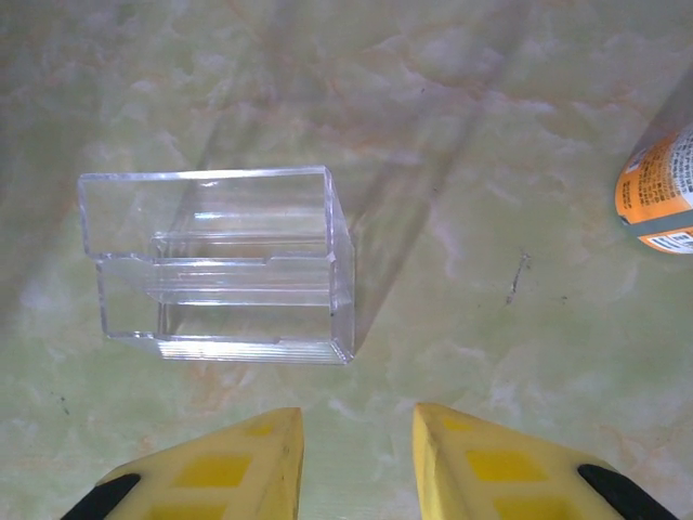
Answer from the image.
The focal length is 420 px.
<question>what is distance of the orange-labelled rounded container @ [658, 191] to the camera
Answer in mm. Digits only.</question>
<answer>165</answer>
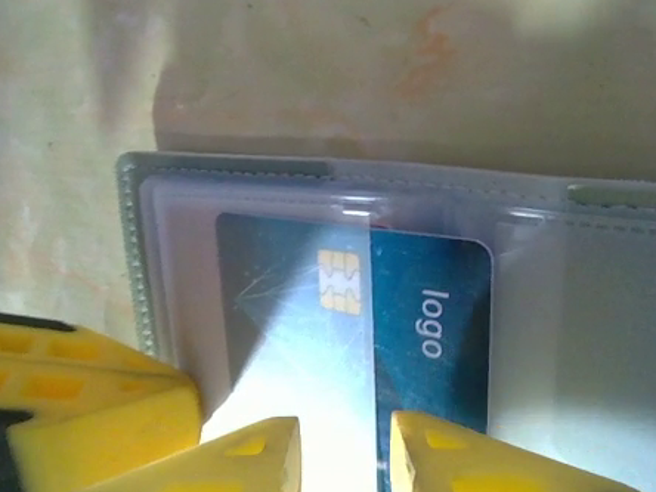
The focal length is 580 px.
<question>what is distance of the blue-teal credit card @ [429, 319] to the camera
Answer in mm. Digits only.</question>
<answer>100</answer>
